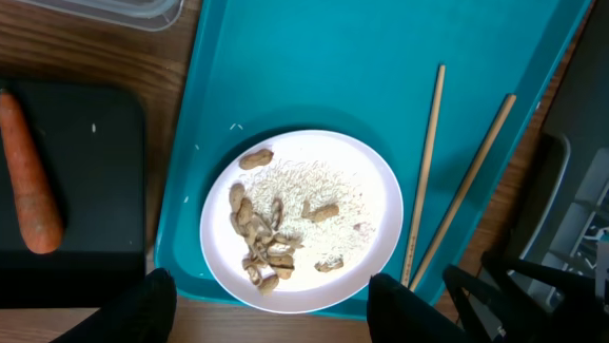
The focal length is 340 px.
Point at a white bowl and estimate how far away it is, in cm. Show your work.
Location: (331, 148)
Endpoints: (200, 222), (401, 222)
Size in the image = 401 - 200 = 201 px
Actual size ≈ 19.0 cm
Distance = focal length · actual size / size in the image = 340 · 19.0 / 201 = 32.1 cm
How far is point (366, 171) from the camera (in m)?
0.316
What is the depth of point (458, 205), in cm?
34.4
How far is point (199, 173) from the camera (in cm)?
29.8
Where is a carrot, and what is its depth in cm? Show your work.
Location: (41, 224)
Endpoints: (8, 93), (47, 252)
Size in the image = √((47 - 8)² + (252 - 93)²) = 164 px
Actual size ≈ 12.6 cm
Distance = focal length · actual size / size in the image = 340 · 12.6 / 164 = 26.1 cm
